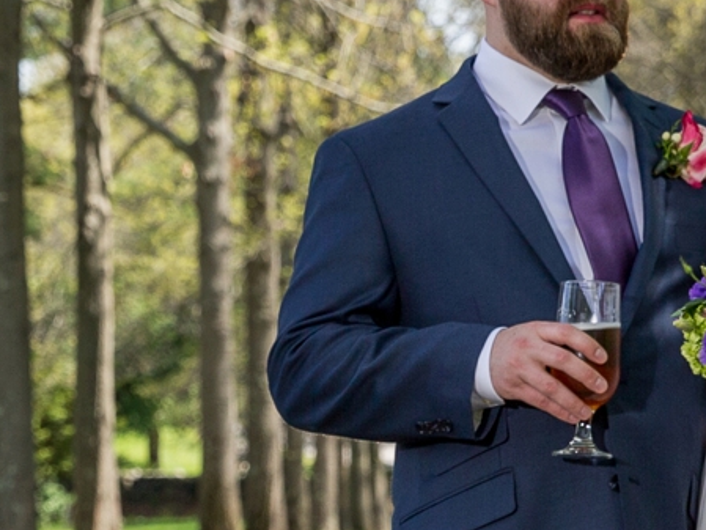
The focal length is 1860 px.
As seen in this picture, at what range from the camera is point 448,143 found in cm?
357

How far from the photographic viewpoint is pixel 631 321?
3427mm

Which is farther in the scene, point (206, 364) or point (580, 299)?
point (206, 364)

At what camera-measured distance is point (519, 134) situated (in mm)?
3640

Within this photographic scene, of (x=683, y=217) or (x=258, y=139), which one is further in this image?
(x=258, y=139)

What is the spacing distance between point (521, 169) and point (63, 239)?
32.8 m

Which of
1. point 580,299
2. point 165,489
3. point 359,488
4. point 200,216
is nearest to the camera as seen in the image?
point 580,299

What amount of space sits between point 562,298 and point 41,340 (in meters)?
33.6

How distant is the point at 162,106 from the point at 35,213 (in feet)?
10.9

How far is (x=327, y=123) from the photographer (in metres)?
21.7

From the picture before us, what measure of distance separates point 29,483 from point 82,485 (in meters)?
2.54

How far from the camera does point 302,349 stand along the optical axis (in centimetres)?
340

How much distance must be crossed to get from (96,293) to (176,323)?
20684mm

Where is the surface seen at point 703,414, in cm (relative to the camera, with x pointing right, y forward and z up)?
(68, 360, -29)

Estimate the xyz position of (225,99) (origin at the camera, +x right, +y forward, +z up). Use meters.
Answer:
(-1.47, 21.68, 1.91)

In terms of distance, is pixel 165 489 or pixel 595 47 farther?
pixel 165 489

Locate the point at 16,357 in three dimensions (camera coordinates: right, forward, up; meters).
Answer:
(-2.95, 16.51, -0.82)

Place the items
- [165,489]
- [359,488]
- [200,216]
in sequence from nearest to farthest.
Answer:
[200,216]
[359,488]
[165,489]

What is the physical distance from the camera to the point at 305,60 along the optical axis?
63.0 ft

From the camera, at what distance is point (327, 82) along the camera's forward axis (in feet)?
53.9

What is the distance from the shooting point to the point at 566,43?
3521mm

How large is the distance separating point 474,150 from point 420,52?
62.4 ft

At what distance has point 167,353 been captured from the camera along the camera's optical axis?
133 feet
